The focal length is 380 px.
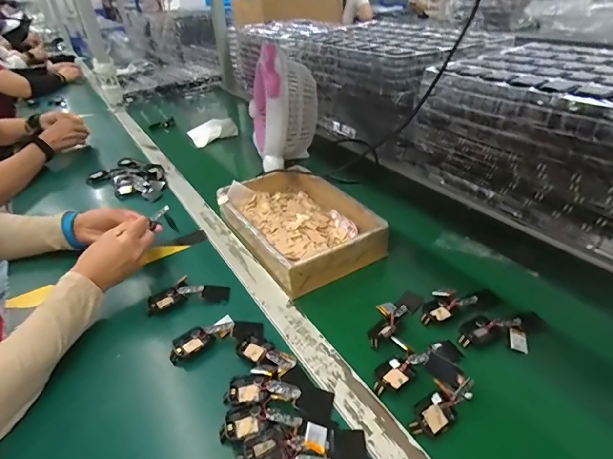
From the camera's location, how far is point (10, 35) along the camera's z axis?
847 mm

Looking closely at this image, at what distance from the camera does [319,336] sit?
0.46m

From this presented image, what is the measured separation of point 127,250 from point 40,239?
0.723ft

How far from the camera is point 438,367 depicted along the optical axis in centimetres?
40.7

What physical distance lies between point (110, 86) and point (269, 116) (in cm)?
87.0

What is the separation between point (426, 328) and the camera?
0.47 m

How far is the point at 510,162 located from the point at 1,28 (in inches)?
42.83

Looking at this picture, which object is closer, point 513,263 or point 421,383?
point 421,383

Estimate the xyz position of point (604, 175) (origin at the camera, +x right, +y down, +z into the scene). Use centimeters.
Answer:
(39.0, -7.1, 50.2)

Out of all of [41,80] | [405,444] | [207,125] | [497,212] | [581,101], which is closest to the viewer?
[405,444]

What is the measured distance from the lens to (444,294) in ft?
1.65

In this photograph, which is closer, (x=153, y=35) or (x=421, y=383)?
(x=421, y=383)

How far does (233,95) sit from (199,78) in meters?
0.15

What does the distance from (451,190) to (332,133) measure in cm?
38.7

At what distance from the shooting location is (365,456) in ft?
1.12

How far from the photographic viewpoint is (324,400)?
0.39 m

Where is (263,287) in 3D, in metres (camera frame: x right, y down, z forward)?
(-0.062, 0.083, 0.539)

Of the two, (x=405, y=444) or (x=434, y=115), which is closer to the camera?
(x=405, y=444)

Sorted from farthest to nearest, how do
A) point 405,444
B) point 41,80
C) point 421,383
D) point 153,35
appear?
1. point 153,35
2. point 41,80
3. point 421,383
4. point 405,444

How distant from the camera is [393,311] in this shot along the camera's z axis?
48.7 centimetres

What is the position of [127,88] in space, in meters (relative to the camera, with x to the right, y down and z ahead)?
(-0.733, -0.576, 1.542)

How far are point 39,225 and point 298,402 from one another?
1.687 ft

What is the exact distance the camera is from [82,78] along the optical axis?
6.107ft
